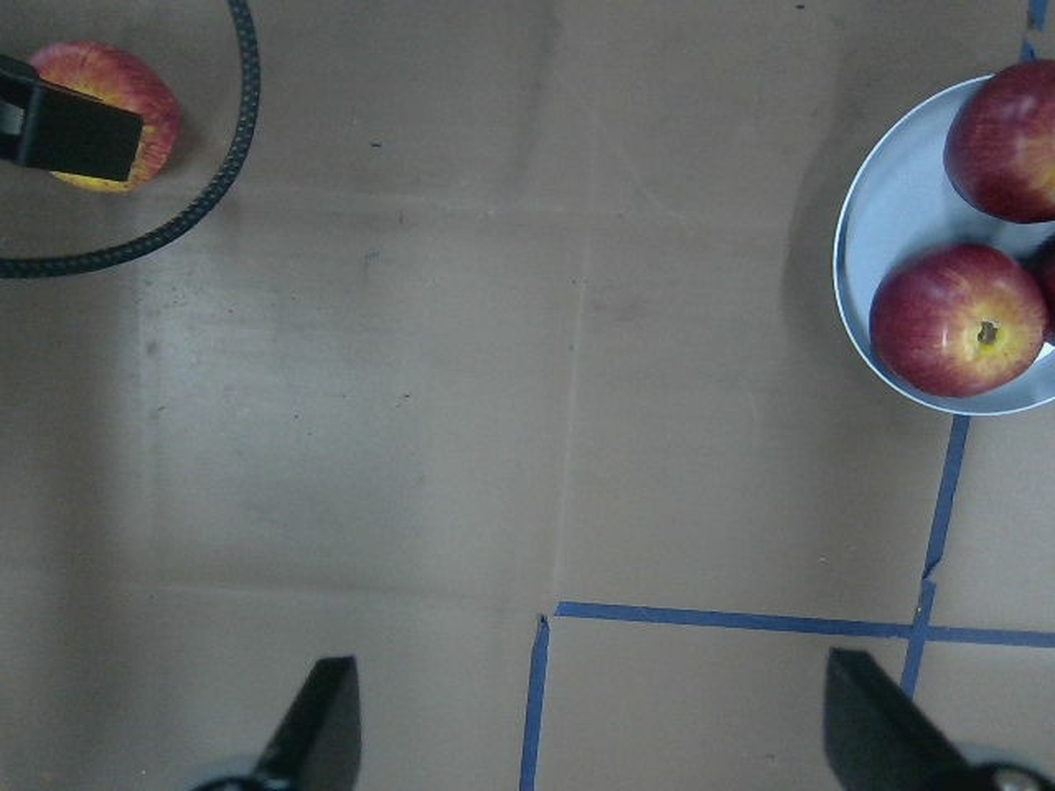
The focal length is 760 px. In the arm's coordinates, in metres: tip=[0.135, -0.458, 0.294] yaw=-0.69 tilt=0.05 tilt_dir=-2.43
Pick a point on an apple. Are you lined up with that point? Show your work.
Apple: pixel (958, 322)
Going straight down, the gripper lands at: (557, 421)
Offset right in the image ~ 0.195 m
Offset up in the image ~ 0.060 m
Image right, in the arm's axes = (cos(yaw), sin(yaw)) = (cos(-0.69), sin(-0.69)) = (0.771, -0.637)
Image up, in the arm's axes = (-sin(yaw), cos(yaw)) = (0.637, 0.771)
Move = offset right * image right + offset up * image up = 0.195 * (0.771, -0.637) + 0.060 * (0.637, 0.771) = (0.189, -0.078) m
Target = tip + move = (0.135, -0.458) + (0.189, -0.078) = (0.324, -0.536) m
Distance to move = sqrt(0.189**2 + (-0.078)**2) = 0.204 m
Lined up (within 0.02 m)? 0.204 >= 0.02, so no
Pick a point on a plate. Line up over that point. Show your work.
Plate: pixel (902, 206)
Going straight down, the gripper lands at: (557, 421)
Offset right in the image ~ 0.193 m
Offset up in the image ~ 0.119 m
Image right, in the arm's axes = (cos(yaw), sin(yaw)) = (cos(-0.69), sin(-0.69)) = (0.771, -0.637)
Image up, in the arm's axes = (-sin(yaw), cos(yaw)) = (0.637, 0.771)
Move = offset right * image right + offset up * image up = 0.193 * (0.771, -0.637) + 0.119 * (0.637, 0.771) = (0.225, -0.031) m
Target = tip + move = (0.135, -0.458) + (0.225, -0.031) = (0.360, -0.489) m
Distance to move = sqrt(0.225**2 + (-0.031)**2) = 0.227 m
Lined up already (within 0.02 m)? 0.227 >= 0.02, so no
